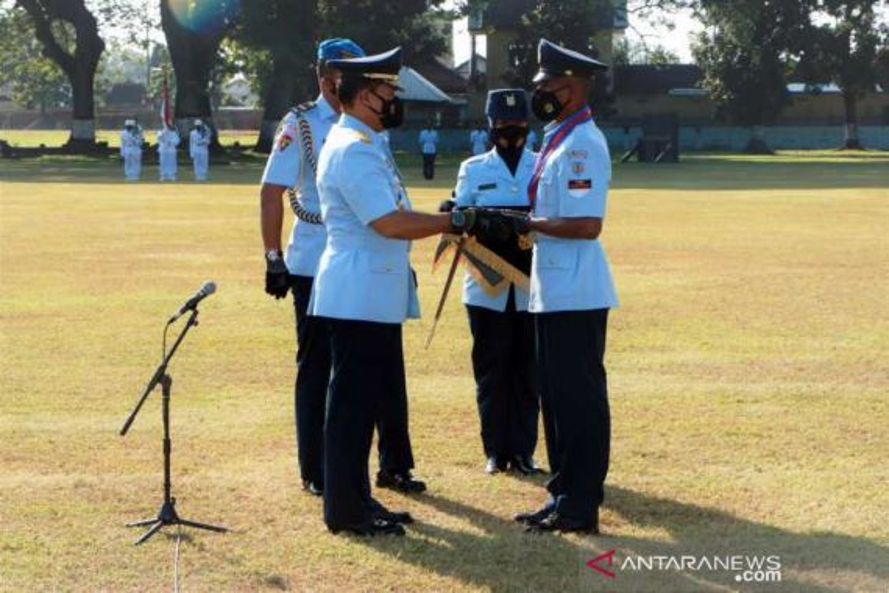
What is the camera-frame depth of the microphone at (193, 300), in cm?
614.5
